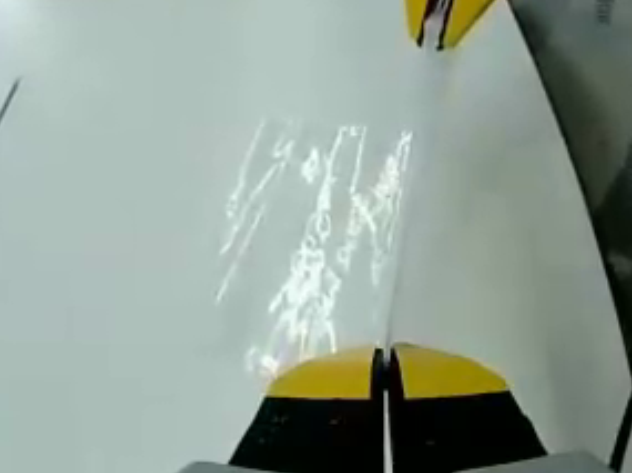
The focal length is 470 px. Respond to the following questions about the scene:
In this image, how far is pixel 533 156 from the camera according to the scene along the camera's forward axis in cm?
26.5

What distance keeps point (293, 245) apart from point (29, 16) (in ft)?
2.117

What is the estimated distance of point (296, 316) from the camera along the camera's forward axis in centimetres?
26.8

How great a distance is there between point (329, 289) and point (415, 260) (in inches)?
2.03

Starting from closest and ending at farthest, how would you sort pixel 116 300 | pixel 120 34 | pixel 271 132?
pixel 116 300 < pixel 271 132 < pixel 120 34

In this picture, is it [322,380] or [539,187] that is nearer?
[322,380]

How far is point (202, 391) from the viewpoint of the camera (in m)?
0.262

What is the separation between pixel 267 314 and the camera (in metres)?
0.273

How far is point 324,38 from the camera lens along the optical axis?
0.366 meters

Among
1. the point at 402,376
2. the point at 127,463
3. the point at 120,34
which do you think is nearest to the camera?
the point at 402,376

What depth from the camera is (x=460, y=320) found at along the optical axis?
0.239 meters

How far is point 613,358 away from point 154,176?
330 mm

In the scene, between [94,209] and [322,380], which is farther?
[94,209]

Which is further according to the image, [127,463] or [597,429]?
[127,463]

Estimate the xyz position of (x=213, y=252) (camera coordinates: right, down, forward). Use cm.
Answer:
(-6.6, 1.2, 30.2)

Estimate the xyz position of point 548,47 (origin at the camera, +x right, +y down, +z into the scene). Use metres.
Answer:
(0.175, -0.136, 0.300)

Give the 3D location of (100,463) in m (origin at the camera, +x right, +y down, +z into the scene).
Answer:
(-0.139, 0.153, 0.256)

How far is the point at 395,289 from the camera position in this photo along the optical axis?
0.844ft

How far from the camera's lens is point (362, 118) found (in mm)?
316

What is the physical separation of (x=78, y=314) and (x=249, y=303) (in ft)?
0.452

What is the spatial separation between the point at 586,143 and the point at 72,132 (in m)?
0.444

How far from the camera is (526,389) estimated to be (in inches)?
8.36
